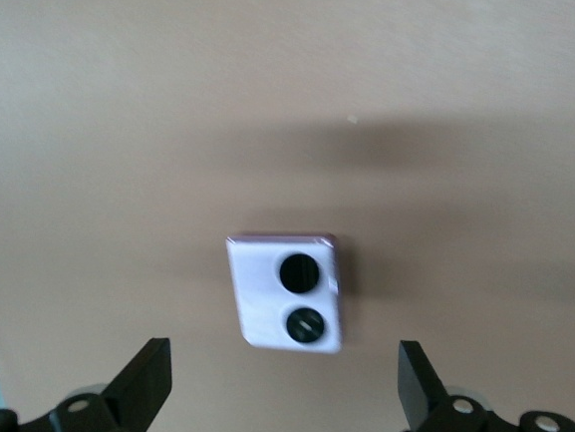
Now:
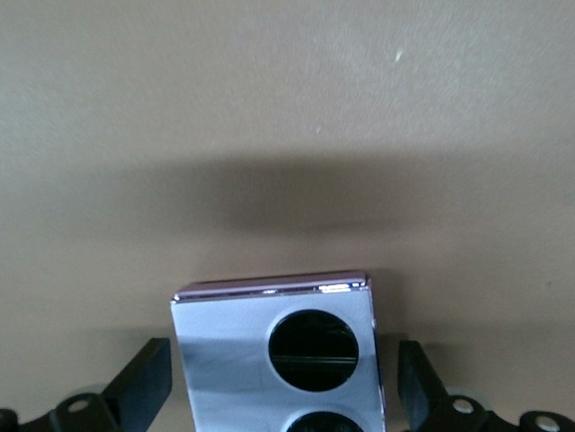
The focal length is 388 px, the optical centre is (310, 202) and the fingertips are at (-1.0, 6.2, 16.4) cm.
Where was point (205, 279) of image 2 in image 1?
[247, 228]
